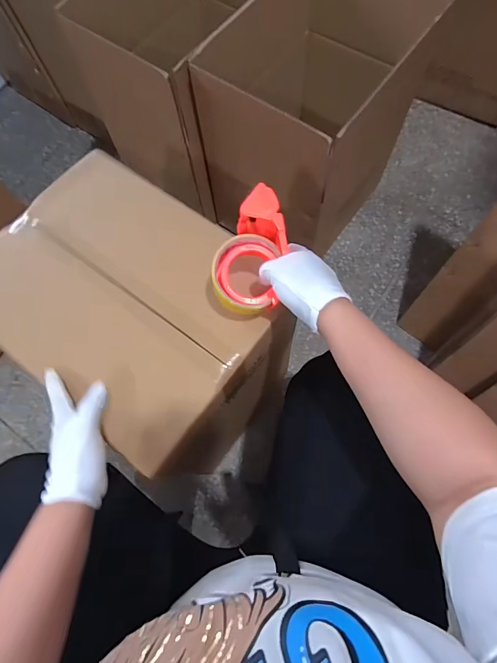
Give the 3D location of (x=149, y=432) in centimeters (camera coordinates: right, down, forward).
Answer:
(-11.5, 11.7, 43.2)

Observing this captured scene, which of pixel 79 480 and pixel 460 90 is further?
pixel 460 90

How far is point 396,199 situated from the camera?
1.058 m

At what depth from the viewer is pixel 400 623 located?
8.13 inches

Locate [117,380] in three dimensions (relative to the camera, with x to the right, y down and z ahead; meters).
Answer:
(-0.161, 0.060, 0.453)

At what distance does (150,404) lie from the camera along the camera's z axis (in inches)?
17.52

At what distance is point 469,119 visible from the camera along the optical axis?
3.704 ft

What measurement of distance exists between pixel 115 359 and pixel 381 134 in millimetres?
810

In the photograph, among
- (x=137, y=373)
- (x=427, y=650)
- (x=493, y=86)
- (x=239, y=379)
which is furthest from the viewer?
(x=493, y=86)

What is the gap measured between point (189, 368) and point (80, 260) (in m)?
0.215

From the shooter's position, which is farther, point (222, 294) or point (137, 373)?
point (137, 373)

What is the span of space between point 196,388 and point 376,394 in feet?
0.698

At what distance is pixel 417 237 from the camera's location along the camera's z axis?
39.75 inches

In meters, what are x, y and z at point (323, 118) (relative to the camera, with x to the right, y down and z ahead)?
(0.222, -0.626, 1.091)

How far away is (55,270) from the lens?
1.630ft

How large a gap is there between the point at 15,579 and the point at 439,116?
1.441m

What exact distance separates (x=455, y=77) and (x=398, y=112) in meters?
0.390

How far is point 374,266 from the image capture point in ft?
3.249

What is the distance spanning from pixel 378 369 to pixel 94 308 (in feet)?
1.174

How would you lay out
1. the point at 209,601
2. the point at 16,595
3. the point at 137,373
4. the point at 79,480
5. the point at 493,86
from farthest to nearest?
the point at 493,86
the point at 137,373
the point at 79,480
the point at 16,595
the point at 209,601

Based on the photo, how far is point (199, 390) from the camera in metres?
0.451

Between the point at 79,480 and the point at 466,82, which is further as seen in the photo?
the point at 466,82

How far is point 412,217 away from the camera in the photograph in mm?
1034
